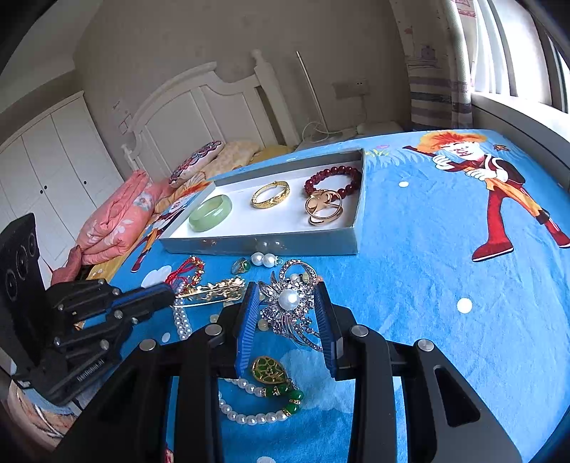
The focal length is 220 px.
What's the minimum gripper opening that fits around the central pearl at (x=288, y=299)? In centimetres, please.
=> Approx. 1 cm
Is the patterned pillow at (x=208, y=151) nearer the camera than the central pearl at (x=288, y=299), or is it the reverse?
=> The central pearl
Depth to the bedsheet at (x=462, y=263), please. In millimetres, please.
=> Approx. 134 mm
